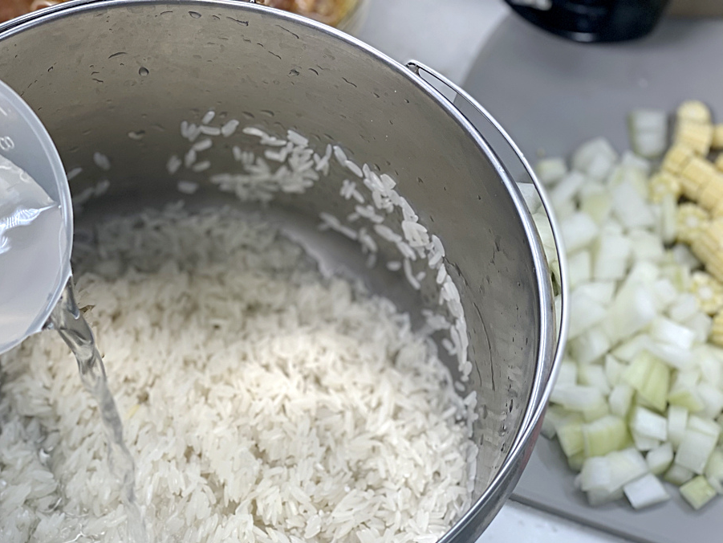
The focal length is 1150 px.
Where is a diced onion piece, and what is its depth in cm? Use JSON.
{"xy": [609, 474], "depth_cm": 29.1}
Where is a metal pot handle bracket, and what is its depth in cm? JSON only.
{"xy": [515, 169], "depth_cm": 31.1}
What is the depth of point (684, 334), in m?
0.308
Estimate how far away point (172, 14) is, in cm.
26.2
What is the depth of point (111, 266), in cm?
32.7
